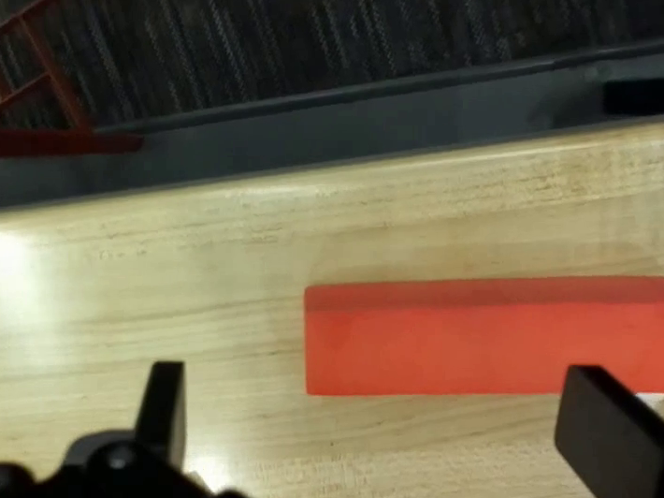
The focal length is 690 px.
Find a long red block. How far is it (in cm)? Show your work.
Pixel: (492, 346)
Edges: (512, 278), (512, 393)
Apparent span = 393 - 278 = 115 px
Physical span ≈ 4.8 cm
Distance = focal length × physical span / apparent span = 690 × 4.8 / 115 = 28.8 cm
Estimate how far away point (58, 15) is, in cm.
131.4
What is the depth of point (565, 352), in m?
0.260
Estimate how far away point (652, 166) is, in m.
0.271
